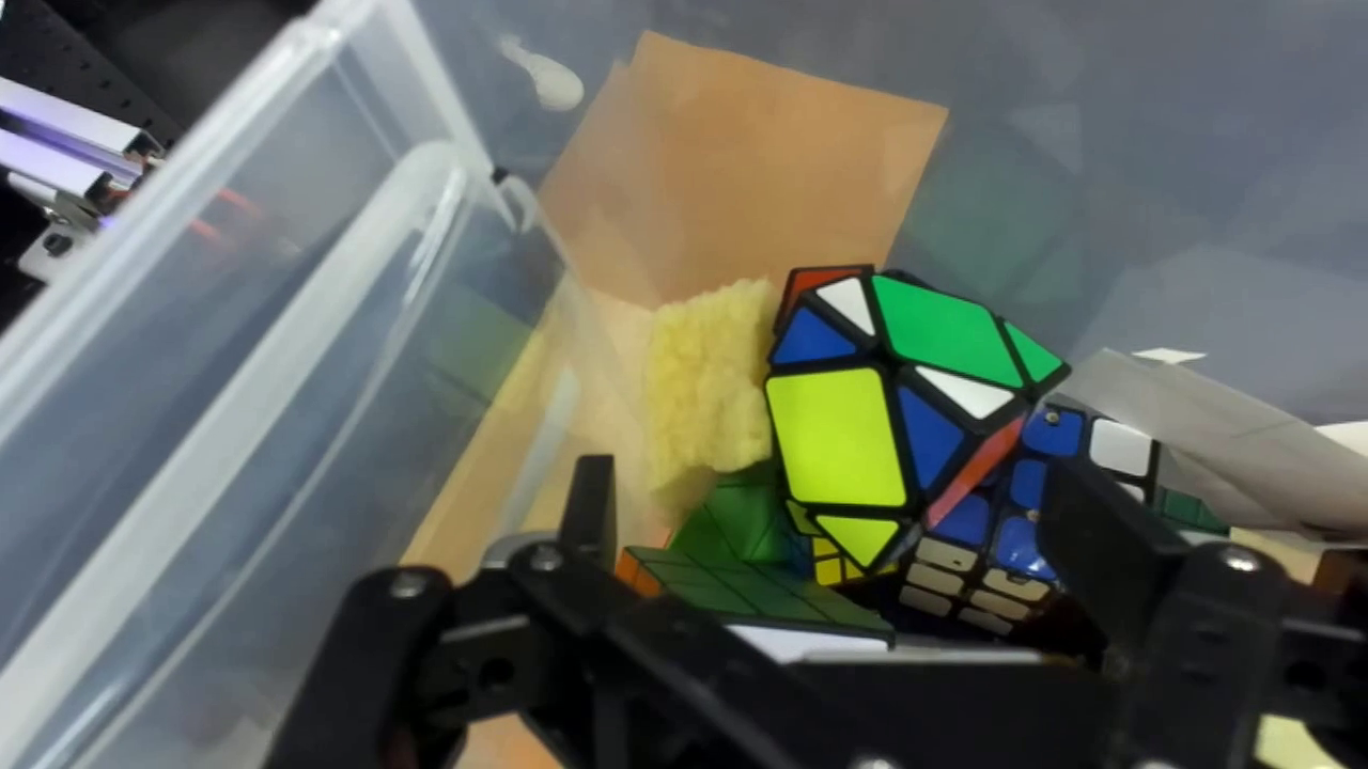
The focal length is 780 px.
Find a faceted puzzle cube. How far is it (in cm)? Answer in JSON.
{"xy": [910, 377], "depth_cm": 17.6}
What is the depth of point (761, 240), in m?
0.25
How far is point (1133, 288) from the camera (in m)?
0.20
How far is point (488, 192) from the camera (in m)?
0.12
